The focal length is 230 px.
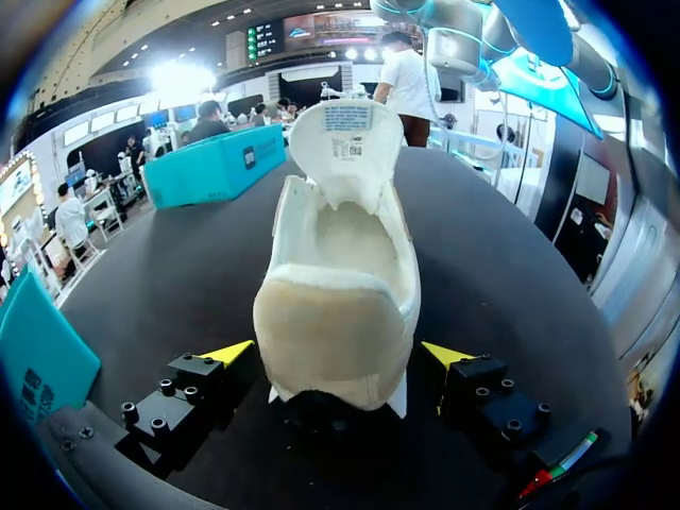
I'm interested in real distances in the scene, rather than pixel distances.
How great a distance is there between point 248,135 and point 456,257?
0.52m

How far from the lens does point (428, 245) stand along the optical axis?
280 millimetres

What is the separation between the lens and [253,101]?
16.132 ft

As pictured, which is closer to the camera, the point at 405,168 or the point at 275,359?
the point at 275,359

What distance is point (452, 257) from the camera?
25.8cm

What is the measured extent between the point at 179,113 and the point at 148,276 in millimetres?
6740

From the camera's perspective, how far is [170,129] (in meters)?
3.77

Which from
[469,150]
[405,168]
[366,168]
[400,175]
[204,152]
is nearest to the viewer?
[366,168]

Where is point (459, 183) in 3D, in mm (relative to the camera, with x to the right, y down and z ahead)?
(311, -197, 490)

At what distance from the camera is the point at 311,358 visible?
0.221ft

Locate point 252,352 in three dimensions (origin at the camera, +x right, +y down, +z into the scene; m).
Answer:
(-0.043, 0.046, 0.100)

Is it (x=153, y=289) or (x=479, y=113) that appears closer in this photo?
(x=153, y=289)

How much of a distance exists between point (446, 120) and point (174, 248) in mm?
5579

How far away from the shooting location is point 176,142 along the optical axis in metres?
4.08

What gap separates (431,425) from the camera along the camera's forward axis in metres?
0.11

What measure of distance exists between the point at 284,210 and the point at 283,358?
0.295ft

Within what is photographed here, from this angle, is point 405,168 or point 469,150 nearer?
point 405,168

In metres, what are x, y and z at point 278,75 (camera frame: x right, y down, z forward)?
(-1.684, -5.286, 4.667)

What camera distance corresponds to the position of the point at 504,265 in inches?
9.46

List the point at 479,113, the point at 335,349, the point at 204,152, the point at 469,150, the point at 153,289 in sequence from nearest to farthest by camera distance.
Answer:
the point at 335,349
the point at 153,289
the point at 204,152
the point at 479,113
the point at 469,150

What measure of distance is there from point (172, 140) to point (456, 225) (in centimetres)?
641.1

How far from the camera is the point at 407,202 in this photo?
1.277 ft

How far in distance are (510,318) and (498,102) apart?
14.281ft
